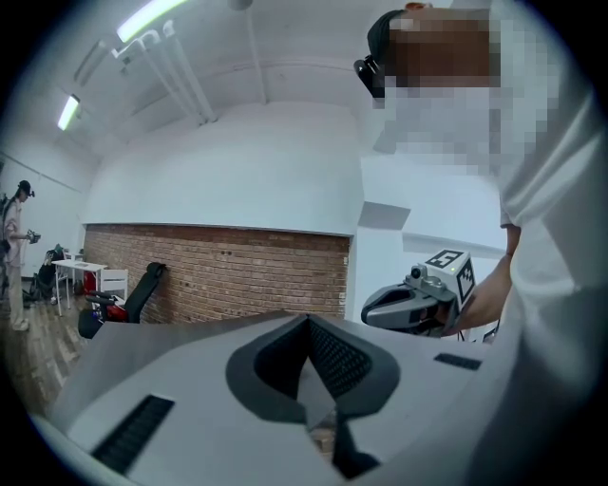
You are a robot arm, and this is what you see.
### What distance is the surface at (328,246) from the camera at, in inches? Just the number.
48.1

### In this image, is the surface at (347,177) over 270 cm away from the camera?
Nope.

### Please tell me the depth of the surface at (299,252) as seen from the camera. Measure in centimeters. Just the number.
121.2

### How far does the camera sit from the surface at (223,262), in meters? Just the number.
1.188

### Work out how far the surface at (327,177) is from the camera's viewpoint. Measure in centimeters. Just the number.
116.4

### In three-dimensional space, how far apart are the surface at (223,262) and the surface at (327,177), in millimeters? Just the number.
1182

